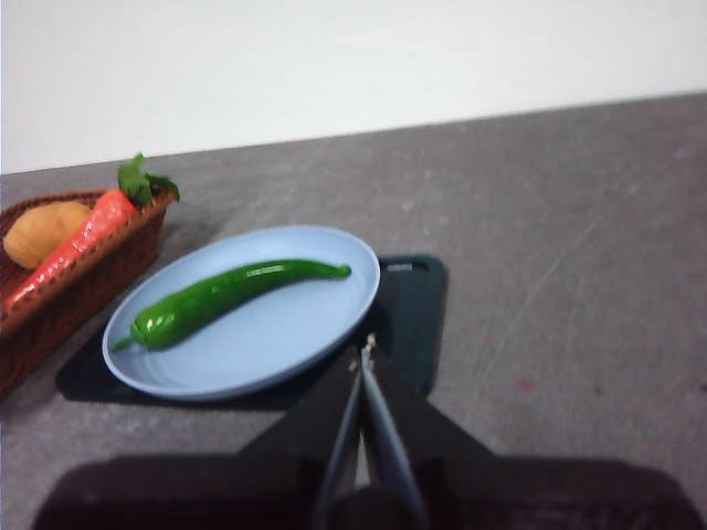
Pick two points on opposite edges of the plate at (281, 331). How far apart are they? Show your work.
Real span ~ 19.2 cm
Edges: (105, 360), (379, 268)
Apparent span = sqrt((379 - 105)**2 + (360 - 268)**2) = 289 px
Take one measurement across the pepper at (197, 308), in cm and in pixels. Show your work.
Real span ~ 15.2 cm
Edges: (119, 339), (316, 261)
Apparent span = sqrt((316 - 119)**2 + (339 - 261)**2) = 212 px
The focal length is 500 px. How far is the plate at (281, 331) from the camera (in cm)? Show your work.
Distance from the camera = focal length * real span / apparent span = 500 * 19.2 / 289 = 33.2 cm
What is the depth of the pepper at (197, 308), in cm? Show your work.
Distance from the camera = focal length * real span / apparent span = 500 * 15.2 / 212 = 35.8 cm
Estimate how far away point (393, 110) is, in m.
0.712
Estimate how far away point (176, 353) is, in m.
0.356
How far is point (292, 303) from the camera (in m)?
0.388
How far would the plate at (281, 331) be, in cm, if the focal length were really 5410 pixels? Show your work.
Distance from the camera = focal length * real span / apparent span = 5410 * 19.2 / 289 = 359.4 cm
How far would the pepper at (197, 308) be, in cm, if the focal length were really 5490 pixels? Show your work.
Distance from the camera = focal length * real span / apparent span = 5490 * 15.2 / 212 = 393.6 cm
